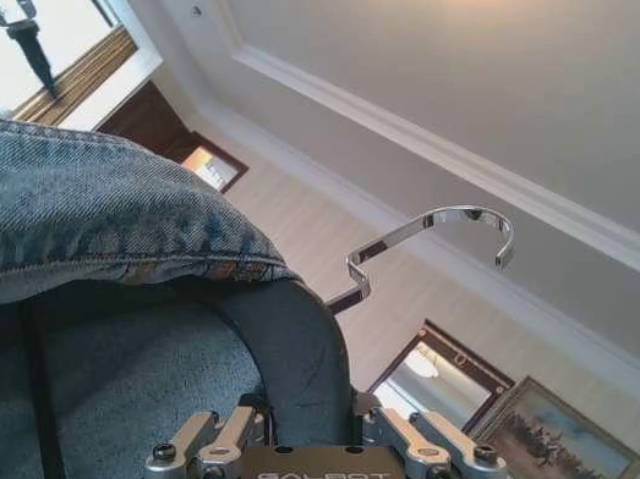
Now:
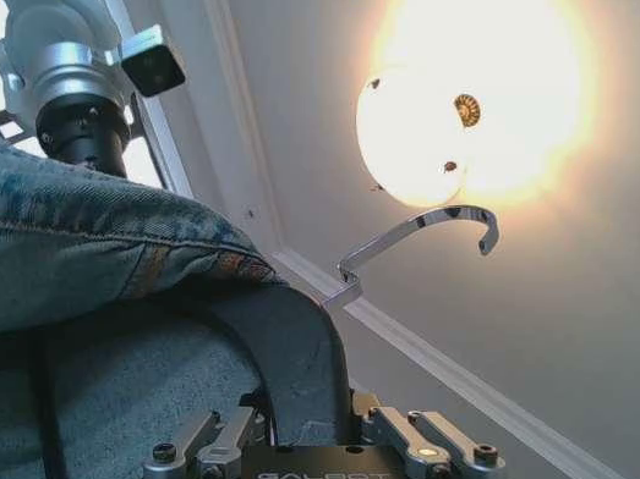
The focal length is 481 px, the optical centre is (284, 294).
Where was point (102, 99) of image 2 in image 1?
out of view
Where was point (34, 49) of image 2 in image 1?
out of view
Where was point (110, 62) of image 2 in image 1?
out of view
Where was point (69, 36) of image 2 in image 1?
out of view
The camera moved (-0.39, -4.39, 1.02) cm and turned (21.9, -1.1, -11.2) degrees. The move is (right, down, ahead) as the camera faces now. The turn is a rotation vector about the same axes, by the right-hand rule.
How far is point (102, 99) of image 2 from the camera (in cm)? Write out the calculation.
Match in image 1: out of view, so can't triangulate
Estimated depth: about 36.4 cm
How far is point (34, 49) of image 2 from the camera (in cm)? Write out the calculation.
Match in image 1: out of view, so can't triangulate
Estimated depth: about 38.3 cm
